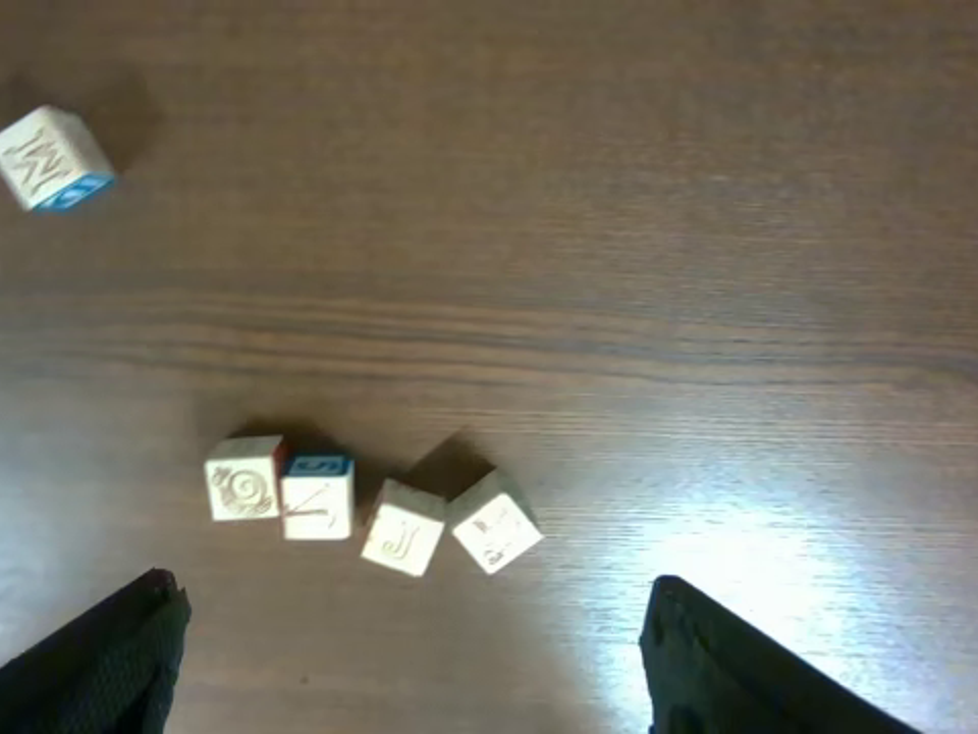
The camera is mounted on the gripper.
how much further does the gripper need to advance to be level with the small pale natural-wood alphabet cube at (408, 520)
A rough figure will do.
approx. 7 inches
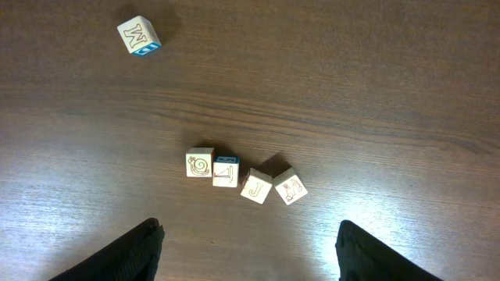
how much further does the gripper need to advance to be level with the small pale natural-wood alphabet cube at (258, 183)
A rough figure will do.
approx. 7 inches
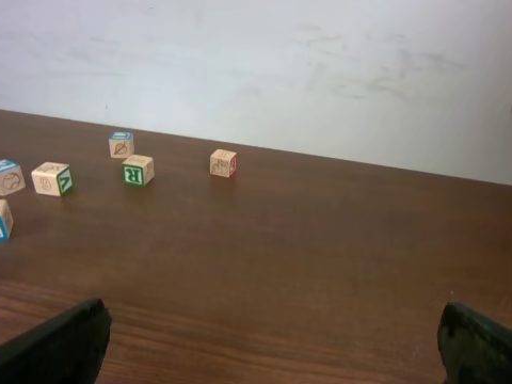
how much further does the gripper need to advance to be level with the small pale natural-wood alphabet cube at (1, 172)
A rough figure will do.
approx. 12 inches
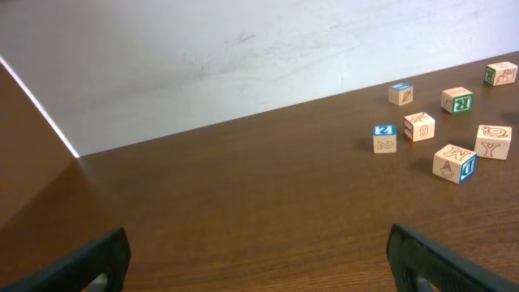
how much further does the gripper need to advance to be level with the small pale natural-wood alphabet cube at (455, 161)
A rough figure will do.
approx. 7 inches
